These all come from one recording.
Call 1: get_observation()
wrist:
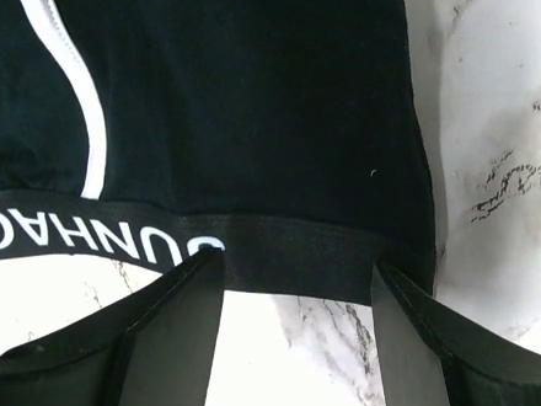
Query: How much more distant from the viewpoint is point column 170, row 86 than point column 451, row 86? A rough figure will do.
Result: ~31 millimeters.
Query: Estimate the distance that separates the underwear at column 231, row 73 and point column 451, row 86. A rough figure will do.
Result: ~59 millimeters.
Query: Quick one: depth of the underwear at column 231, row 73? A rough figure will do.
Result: ~136 millimeters.
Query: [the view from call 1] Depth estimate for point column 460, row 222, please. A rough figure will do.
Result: ~132 millimeters.
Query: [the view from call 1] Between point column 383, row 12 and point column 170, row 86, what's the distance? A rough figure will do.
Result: ~68 millimeters.
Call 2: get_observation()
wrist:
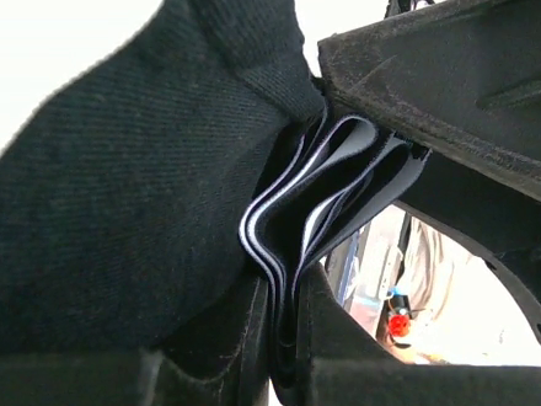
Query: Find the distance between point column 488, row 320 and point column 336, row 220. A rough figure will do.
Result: ~1199 millimeters.
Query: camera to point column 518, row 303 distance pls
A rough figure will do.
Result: ~172 millimeters.
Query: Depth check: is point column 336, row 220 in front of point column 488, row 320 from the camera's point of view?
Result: Yes.
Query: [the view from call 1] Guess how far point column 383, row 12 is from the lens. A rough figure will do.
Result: ~114 millimeters.
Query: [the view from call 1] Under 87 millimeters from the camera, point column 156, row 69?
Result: No.
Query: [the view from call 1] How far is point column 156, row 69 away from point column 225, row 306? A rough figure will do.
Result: ~91 millimeters.
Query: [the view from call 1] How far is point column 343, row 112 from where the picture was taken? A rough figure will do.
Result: ~128 millimeters.
